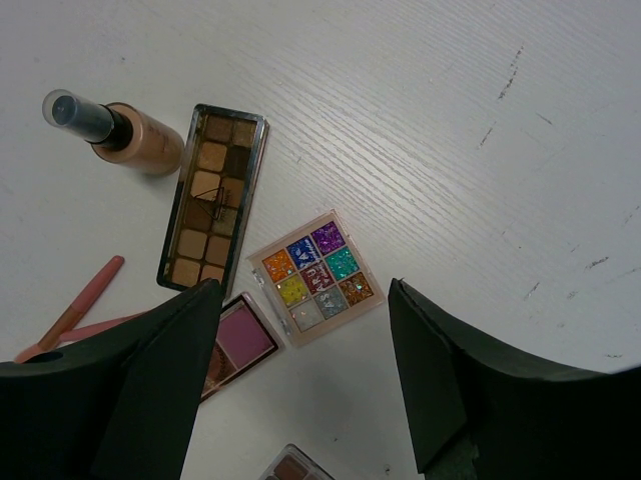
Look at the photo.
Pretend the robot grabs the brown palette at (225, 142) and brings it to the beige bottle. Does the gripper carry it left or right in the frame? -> Left.
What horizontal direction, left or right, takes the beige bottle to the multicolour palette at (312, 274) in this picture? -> Right.
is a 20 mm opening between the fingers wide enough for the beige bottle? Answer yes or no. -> No.
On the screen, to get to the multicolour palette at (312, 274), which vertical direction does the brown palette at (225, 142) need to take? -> Down.
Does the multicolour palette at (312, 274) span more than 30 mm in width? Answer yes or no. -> Yes.
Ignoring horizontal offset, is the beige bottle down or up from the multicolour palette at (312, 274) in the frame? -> Up.
